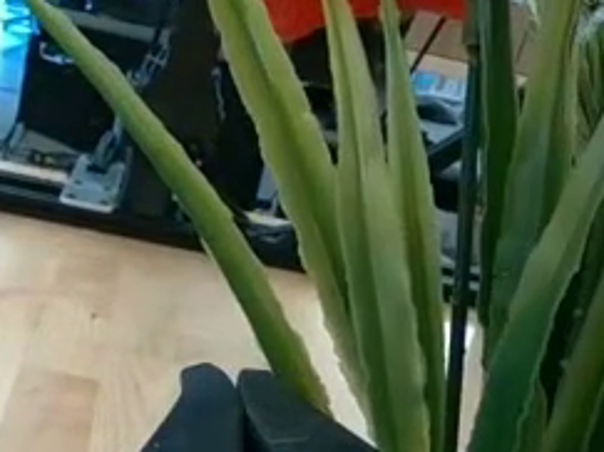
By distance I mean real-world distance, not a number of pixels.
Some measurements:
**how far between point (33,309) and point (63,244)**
Around 15.2 centimetres

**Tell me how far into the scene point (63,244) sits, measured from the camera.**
Around 71.9 centimetres

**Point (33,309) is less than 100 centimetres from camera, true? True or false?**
True

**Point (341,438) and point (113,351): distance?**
Around 49.3 centimetres

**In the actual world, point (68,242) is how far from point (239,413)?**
Around 67.4 centimetres

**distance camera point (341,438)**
Around 8.4 centimetres

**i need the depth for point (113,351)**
Around 55.3 centimetres

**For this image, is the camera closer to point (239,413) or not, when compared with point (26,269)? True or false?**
True

